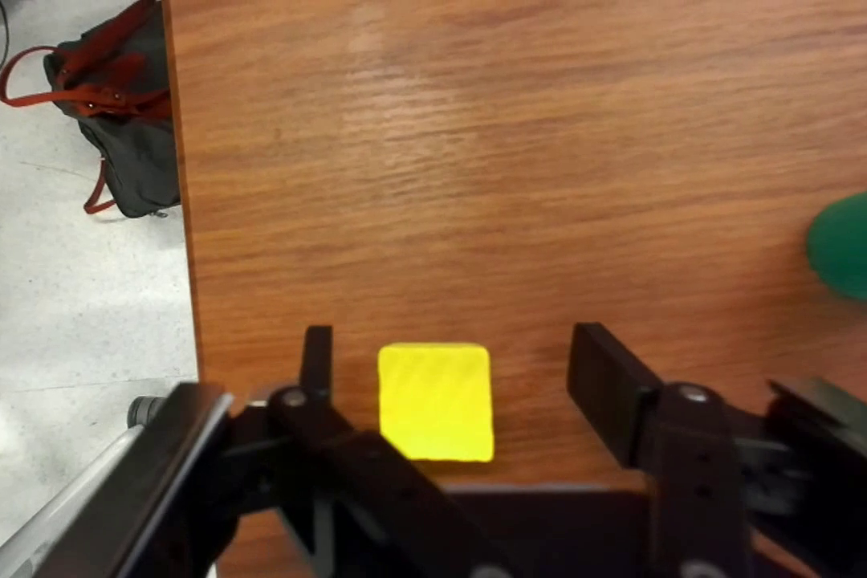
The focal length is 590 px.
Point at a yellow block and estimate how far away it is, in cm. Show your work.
Location: (433, 374)
Opposite edges: (435, 343), (435, 459)
Size in the image = 459 - 343 = 116 px
True size ≈ 3.2 cm
Distance from the camera = focal length · true size / size in the image = 590 · 3.2 / 116 = 16.3 cm
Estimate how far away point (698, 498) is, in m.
0.085
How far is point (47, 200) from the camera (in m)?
1.063
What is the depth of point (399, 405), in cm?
16.8
